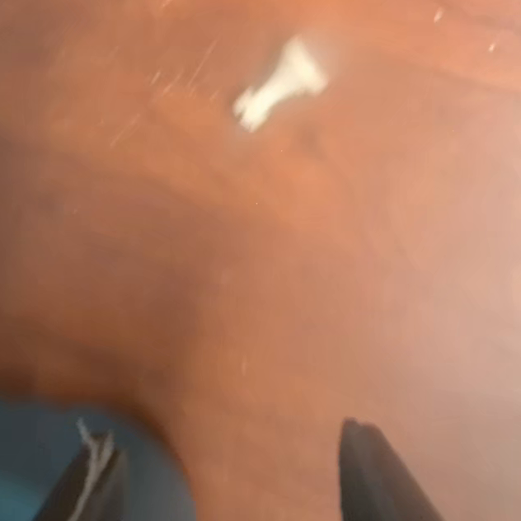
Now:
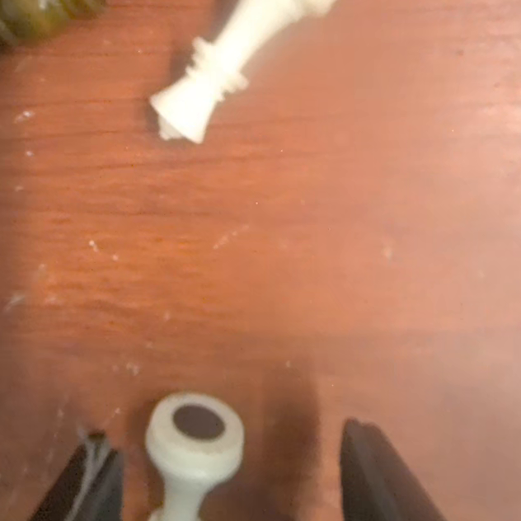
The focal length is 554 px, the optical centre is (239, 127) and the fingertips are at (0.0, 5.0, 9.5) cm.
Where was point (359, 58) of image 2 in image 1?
out of view
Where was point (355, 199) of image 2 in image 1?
out of view
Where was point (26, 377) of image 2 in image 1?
[196, 21]
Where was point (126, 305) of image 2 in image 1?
out of view
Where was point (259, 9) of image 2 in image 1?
out of view
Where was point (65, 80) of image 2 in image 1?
out of view
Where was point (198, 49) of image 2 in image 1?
out of view
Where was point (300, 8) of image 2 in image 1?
out of view
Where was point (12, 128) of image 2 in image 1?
out of view
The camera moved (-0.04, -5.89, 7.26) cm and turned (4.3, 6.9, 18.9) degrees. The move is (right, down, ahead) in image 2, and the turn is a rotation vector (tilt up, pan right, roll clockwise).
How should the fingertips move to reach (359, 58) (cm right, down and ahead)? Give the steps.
In image 1: out of view, so can't triangulate
Depth ≈ 11.3 cm
Right of the camera = (x - centre x) · depth / focal length = (359 - 239) · 11.3 / 554 = 2.4 cm
Down from the camera = (y - centre y) · depth / focal length = (58 - 127) · 11.3 / 554 = -1.4 cm
Offset = (right, down, depth) - fingertips = (2.4, -1.4, 11.3) - (0.0, 5.0, 9.5) = (2.4, -6.4, 1.8) cm
If I closed now, would that point be between the fingertips? no
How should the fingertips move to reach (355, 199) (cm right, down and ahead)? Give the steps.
In image 1: out of view, so can't triangulate
Depth ≈ 11.3 cm
Right of the camera = (x - centre x) · depth / focal length = (355 - 239) · 11.3 / 554 = 2.4 cm
Down from the camera = (y - centre y) · depth / focal length = (199 - 127) · 11.3 / 554 = 1.5 cm
Offset = (right, down, depth) - fingertips = (2.4, 1.5, 11.3) - (0.0, 5.0, 9.5) = (2.4, -3.5, 1.8) cm
If I closed now, would that point be between the fingertips? no
